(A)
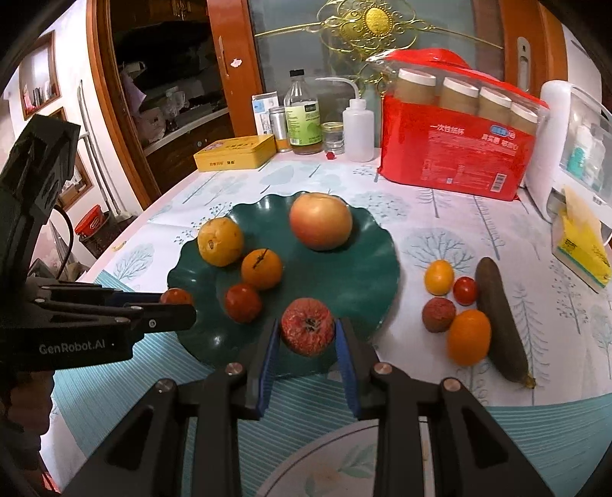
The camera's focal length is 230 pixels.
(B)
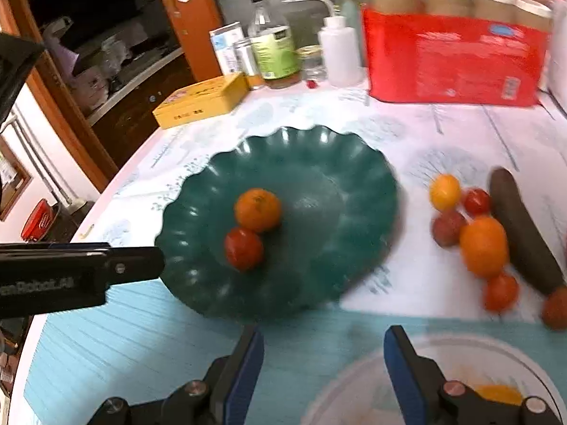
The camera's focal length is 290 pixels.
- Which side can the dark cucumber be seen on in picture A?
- Right
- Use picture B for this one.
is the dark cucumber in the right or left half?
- Right
